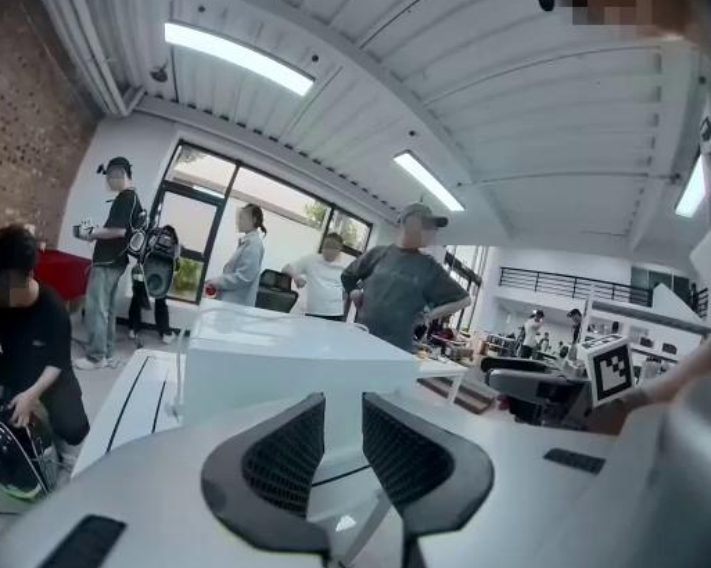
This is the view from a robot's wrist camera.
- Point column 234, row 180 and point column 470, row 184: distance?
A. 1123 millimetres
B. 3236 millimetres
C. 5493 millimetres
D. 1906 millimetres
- B
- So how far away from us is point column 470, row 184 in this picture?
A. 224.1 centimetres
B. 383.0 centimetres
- A
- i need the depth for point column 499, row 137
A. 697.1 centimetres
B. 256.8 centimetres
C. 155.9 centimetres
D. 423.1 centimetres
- C
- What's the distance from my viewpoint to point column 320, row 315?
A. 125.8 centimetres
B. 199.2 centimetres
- B
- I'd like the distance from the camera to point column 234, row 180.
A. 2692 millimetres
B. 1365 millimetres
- A
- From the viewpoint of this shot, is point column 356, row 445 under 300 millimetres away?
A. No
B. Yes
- A
